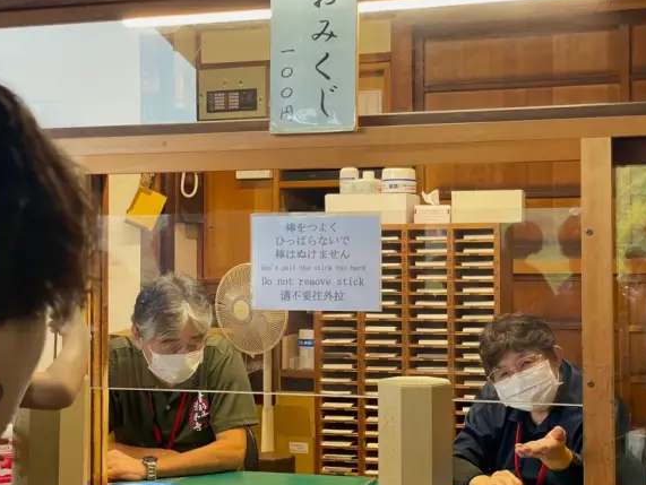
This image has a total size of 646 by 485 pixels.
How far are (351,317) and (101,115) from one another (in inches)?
24.5

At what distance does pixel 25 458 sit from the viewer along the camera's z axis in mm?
1401

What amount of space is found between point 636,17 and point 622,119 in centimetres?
178

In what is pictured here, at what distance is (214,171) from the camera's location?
156cm

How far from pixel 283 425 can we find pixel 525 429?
58 cm

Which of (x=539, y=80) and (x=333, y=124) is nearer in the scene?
(x=333, y=124)

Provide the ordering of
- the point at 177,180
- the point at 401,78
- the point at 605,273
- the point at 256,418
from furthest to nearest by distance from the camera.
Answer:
the point at 401,78 → the point at 256,418 → the point at 177,180 → the point at 605,273

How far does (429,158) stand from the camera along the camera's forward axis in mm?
1446

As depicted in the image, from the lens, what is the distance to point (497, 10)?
2.12 meters

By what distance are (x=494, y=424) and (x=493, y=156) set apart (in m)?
0.57

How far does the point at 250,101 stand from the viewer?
171 cm

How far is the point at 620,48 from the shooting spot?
2986 millimetres

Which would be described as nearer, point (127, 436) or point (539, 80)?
point (127, 436)

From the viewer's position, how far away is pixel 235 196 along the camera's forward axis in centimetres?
162

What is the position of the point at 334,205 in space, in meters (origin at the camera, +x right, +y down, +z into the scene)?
(0.02, -0.07, 1.50)

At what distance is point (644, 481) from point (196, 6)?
1.12 m

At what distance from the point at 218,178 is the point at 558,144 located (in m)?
0.64

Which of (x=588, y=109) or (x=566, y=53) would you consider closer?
(x=588, y=109)

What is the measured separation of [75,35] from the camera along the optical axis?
5.61 ft

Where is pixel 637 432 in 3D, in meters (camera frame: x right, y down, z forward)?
(0.52, 0.31, 1.37)

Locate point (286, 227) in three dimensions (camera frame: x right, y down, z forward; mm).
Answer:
(-64, -26, 1487)

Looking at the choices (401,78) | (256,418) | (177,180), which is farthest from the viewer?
(401,78)

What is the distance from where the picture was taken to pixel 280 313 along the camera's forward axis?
1.53m
